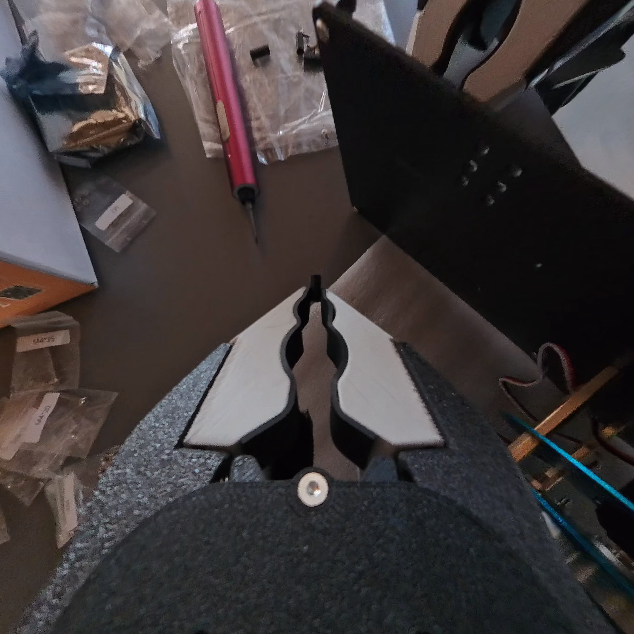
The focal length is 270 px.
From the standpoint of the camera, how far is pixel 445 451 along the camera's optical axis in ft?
0.205

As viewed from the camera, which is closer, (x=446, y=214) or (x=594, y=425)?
(x=446, y=214)

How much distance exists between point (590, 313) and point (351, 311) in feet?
0.270

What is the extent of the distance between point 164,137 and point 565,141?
12.20 inches

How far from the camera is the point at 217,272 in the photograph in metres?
0.192

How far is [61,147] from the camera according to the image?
181mm

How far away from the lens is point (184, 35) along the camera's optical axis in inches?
8.61

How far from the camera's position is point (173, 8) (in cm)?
22.4

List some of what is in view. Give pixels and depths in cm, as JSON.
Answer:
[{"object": "red screwdriver", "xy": [228, 103], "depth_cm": 19.1}, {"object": "blue plate", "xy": [581, 467], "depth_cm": 8.4}, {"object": "black metal plate", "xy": [480, 178], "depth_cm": 7.9}, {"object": "foil bag", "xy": [92, 113], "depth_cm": 18.9}]

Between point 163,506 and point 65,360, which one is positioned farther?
point 65,360

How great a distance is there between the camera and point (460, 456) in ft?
0.201

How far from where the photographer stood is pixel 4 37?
0.201 m

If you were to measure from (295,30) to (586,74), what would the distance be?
94.6 cm

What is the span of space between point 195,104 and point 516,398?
316 millimetres

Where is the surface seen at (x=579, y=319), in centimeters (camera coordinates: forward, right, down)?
(9.9, 9.7, 0.1)

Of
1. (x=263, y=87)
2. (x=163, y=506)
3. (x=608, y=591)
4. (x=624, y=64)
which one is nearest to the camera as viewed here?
(x=163, y=506)

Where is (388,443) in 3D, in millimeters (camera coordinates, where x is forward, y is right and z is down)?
(64, 17, 30)

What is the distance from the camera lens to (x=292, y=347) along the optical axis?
0.100 m
